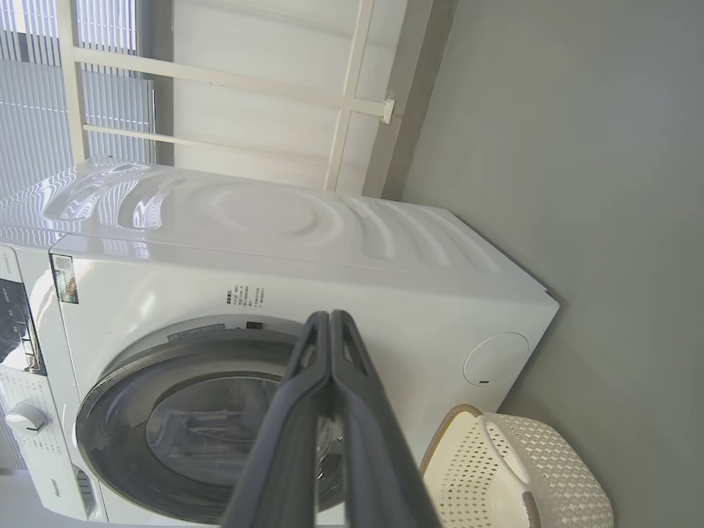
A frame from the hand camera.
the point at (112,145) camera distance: 1020 millimetres
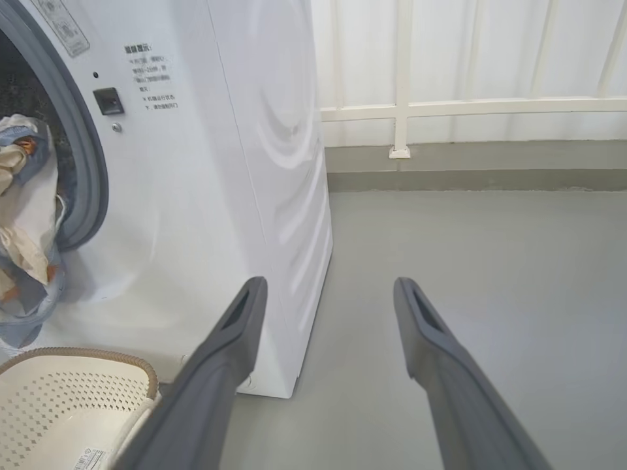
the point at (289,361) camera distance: 444 millimetres
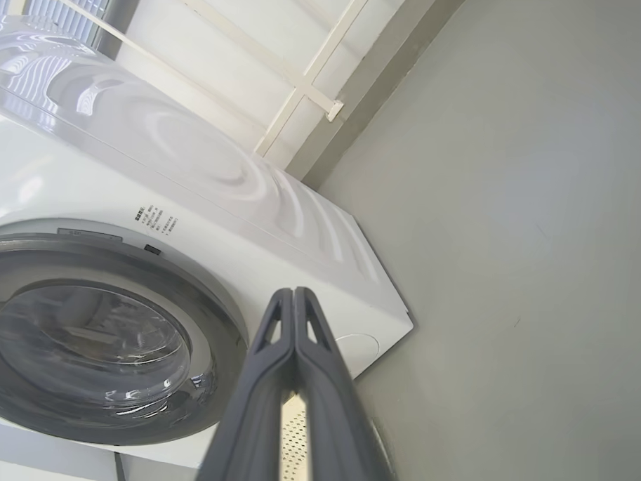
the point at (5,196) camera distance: 324 millimetres
